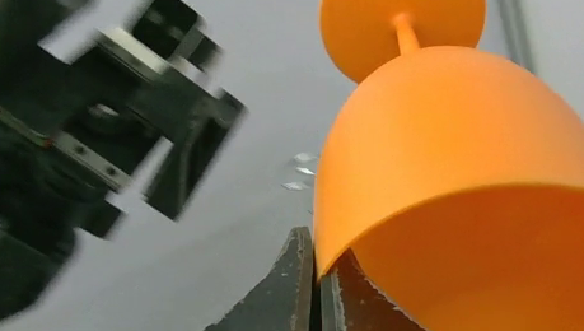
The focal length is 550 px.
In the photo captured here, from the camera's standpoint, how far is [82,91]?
328 mm

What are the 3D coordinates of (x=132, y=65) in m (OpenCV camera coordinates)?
(-0.098, -0.062, 0.348)

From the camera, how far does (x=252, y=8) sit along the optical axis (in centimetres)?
75.5

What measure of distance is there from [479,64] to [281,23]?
0.665 metres

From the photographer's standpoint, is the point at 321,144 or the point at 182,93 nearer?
the point at 182,93

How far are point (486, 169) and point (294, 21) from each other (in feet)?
2.335

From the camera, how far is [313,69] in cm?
80.1

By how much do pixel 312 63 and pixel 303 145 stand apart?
4.80 inches

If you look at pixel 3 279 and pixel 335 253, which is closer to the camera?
pixel 335 253

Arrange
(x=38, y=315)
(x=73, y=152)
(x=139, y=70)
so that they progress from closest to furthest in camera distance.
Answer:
(x=73, y=152), (x=139, y=70), (x=38, y=315)

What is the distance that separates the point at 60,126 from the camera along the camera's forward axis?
1.036 feet

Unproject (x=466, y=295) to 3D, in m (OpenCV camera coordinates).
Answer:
(0.050, 0.037, 0.154)

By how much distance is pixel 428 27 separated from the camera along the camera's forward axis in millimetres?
239

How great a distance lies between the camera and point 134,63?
350 millimetres

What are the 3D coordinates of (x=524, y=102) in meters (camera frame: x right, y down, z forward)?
(0.051, -0.014, 0.116)

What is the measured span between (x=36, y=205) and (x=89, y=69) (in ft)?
0.341

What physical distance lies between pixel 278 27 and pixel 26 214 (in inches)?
18.94

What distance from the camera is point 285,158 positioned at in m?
0.820

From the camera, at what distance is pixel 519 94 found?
119 millimetres

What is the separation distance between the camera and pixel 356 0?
0.767 ft

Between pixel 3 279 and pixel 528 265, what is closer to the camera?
pixel 528 265

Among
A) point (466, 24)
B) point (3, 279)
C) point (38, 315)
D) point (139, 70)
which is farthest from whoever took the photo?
point (38, 315)

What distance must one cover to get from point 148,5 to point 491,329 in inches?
12.39
